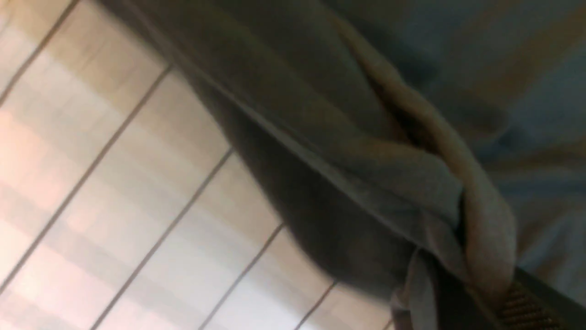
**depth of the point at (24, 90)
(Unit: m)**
0.190

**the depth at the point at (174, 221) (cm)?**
21.7

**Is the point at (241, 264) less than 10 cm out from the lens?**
No.

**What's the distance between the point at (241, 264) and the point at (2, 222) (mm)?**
118

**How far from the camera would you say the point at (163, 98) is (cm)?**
20.4

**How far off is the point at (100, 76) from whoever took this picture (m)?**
0.196

